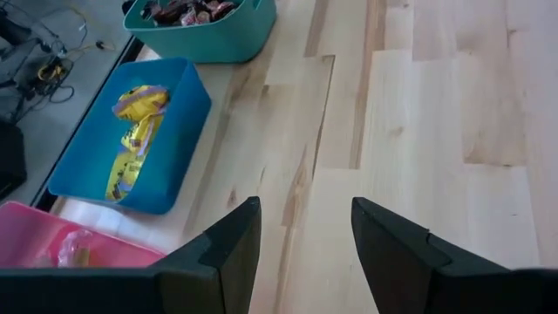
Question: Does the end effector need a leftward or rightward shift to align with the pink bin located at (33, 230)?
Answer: left

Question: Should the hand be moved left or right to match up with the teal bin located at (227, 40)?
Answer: left

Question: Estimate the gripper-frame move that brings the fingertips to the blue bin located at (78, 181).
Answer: left by 250 mm, then down by 82 mm, then forward by 204 mm

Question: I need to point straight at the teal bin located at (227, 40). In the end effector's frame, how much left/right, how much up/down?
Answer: left by 78 mm, then up by 75 mm

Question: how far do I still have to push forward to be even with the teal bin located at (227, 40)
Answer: 283 mm

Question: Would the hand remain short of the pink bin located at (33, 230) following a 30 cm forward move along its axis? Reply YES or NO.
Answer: NO

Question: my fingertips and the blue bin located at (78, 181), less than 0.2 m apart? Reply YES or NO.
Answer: NO

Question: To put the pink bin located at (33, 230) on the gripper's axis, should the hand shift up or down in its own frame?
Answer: down

